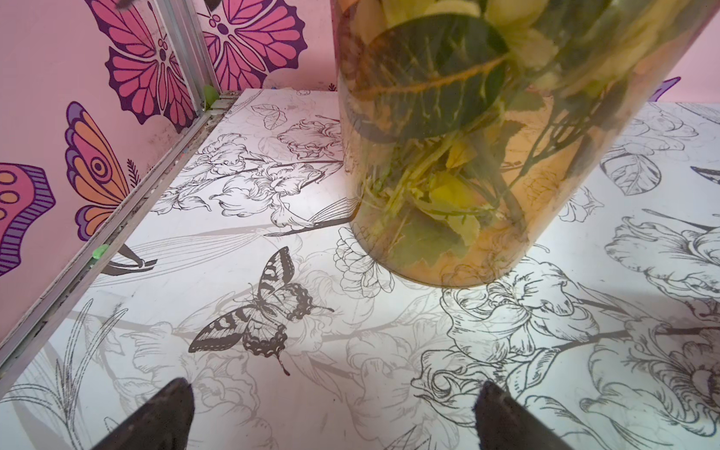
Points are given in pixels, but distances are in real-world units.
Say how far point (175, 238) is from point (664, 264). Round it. Roughly 14 in in a straight line.
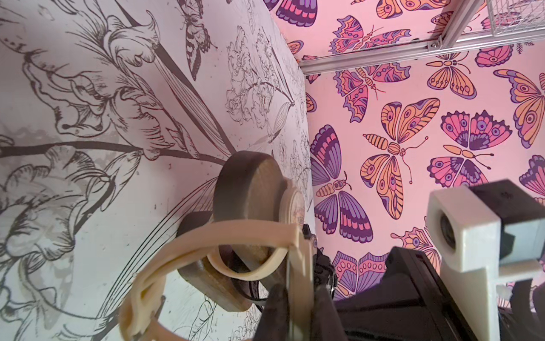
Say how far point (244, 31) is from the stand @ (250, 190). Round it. Roughly 12 in in a straight line.
